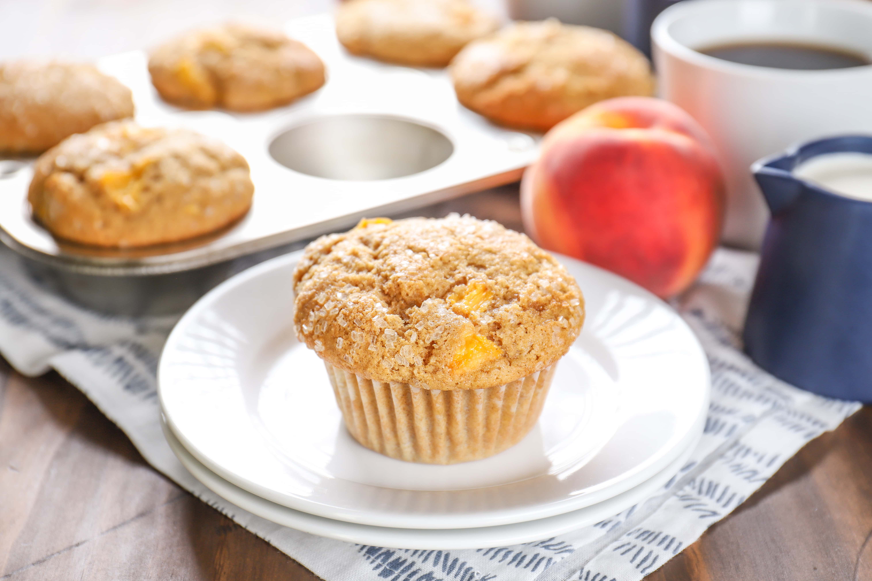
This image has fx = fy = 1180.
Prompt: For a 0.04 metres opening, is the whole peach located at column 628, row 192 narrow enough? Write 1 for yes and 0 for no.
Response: 0

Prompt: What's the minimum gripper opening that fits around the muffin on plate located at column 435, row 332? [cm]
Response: Around 7.6 centimetres

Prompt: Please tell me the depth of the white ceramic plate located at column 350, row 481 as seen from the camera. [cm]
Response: Around 32.9 centimetres

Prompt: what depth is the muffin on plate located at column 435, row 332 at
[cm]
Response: Around 32.1 centimetres

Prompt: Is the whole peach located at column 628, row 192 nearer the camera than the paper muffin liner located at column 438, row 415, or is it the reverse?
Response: The paper muffin liner

